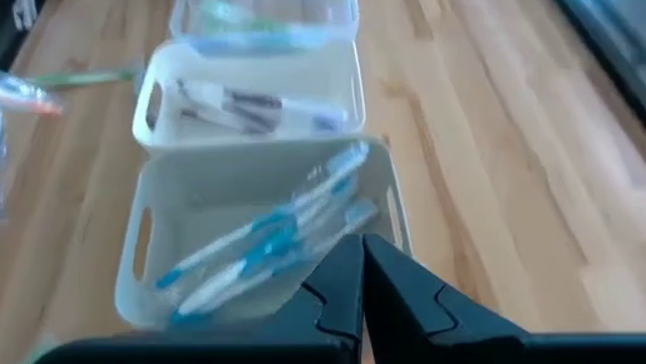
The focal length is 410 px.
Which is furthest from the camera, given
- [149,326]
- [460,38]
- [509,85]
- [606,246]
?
[460,38]

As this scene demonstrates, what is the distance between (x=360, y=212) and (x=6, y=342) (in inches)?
11.80

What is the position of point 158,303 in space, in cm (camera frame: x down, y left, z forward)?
(8.7, 11.8, 29.4)

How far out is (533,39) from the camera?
51.7 cm

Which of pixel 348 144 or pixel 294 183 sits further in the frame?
pixel 294 183

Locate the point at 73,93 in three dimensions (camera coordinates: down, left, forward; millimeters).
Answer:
(-104, 294, 485)

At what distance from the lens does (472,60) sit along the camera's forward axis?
49.7 centimetres

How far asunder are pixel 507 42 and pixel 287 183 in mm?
354

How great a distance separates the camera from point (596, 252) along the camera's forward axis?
1.143ft

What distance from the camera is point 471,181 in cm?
39.6

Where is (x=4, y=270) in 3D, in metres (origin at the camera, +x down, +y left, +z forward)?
(0.078, 0.279, 0.359)

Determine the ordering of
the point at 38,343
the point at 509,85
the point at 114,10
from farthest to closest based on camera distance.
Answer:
1. the point at 114,10
2. the point at 509,85
3. the point at 38,343

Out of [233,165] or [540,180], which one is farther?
[540,180]

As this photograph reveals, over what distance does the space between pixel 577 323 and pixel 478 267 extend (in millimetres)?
84

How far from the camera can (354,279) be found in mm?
78

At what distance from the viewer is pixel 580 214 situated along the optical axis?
37.1 cm

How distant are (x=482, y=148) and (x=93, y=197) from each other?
391 millimetres

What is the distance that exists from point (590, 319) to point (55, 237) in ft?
1.52

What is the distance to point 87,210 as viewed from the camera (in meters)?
0.39

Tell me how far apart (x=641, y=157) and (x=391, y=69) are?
27.9cm

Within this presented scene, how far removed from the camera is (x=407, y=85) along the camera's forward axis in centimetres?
47.5

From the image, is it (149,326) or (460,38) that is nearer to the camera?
(149,326)

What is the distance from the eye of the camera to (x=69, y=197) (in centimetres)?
40.1
